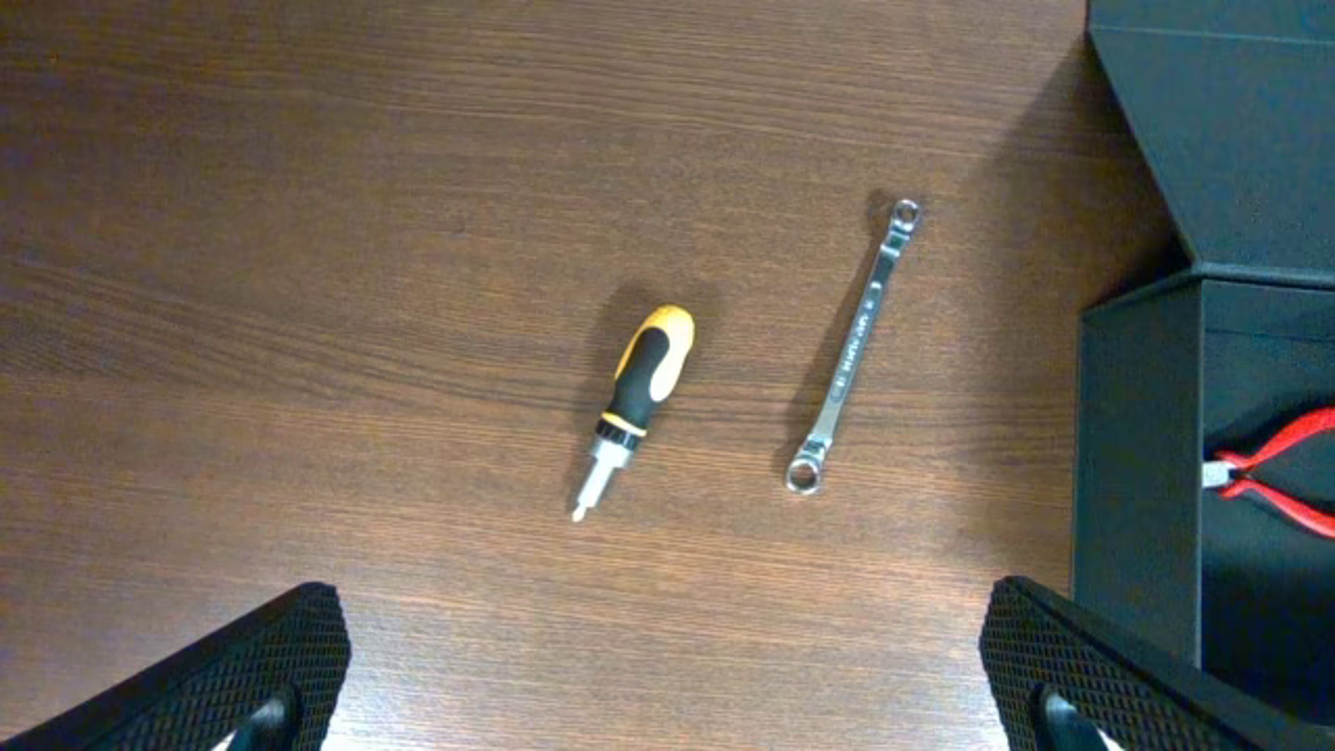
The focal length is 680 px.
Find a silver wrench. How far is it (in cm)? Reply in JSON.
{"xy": [804, 472], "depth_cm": 35.6}
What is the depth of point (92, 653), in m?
0.352
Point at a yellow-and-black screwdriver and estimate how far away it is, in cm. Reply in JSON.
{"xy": [647, 376], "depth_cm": 33.4}
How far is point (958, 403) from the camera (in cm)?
35.8
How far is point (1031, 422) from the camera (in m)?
0.356
